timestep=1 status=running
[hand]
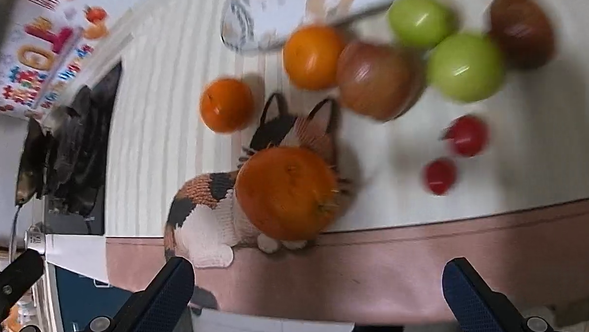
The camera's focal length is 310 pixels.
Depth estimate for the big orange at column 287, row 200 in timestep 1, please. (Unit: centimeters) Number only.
24.9
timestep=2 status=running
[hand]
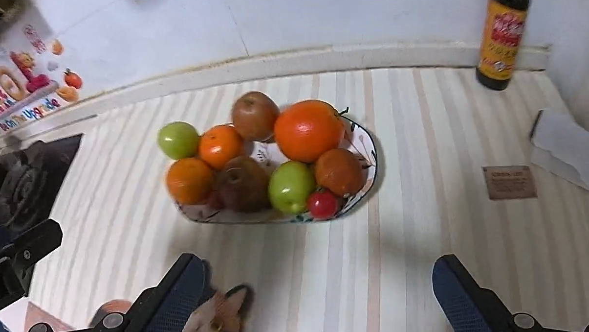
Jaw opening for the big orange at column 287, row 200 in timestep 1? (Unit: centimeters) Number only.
8.8
